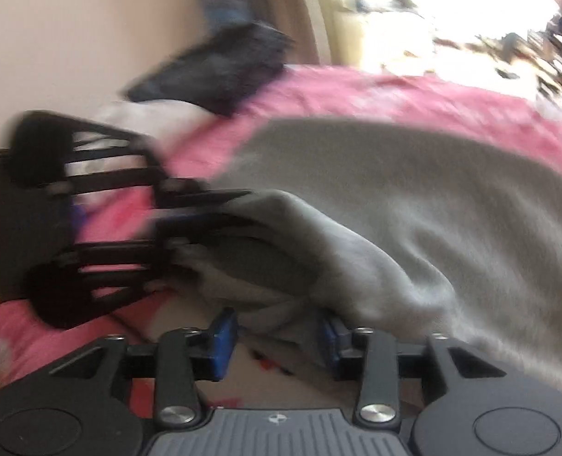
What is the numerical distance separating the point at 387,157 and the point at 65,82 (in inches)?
46.92

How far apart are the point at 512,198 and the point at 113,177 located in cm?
25.5

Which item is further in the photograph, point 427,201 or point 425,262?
point 427,201

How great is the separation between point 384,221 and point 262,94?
0.39m

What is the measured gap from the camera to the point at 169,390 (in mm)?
62

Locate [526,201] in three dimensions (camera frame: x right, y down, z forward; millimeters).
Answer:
(176, -20, 200)

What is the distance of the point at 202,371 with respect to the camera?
86mm

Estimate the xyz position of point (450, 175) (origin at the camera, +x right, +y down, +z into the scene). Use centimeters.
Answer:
(13.1, -4.1, 24.1)

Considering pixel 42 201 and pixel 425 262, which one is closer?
pixel 42 201

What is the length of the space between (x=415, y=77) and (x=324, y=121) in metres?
0.27

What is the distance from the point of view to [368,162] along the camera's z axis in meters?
0.27

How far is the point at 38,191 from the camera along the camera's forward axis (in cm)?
14.5

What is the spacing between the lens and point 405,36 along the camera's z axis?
2.15m

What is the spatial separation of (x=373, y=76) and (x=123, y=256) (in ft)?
1.58

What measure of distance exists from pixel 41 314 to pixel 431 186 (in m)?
0.28

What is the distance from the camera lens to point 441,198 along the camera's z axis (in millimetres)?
233

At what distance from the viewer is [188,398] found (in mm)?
60

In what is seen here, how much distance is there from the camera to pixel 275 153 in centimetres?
31.0

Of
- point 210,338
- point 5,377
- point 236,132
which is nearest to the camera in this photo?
point 210,338

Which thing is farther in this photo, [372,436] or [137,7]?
[137,7]

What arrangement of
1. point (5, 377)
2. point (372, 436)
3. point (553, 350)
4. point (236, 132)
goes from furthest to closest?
point (236, 132) → point (5, 377) → point (553, 350) → point (372, 436)

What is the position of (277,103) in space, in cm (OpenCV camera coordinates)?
(-0.5, -18.3, 48.3)

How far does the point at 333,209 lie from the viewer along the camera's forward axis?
0.25 metres
